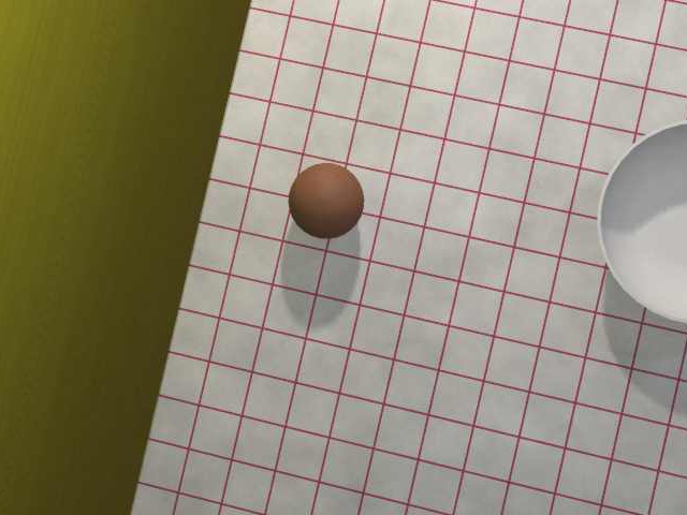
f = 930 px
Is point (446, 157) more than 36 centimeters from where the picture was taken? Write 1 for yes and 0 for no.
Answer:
1
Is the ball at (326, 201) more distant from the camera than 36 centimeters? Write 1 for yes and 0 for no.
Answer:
1
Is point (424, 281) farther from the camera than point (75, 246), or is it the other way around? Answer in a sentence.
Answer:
I think point (75, 246).
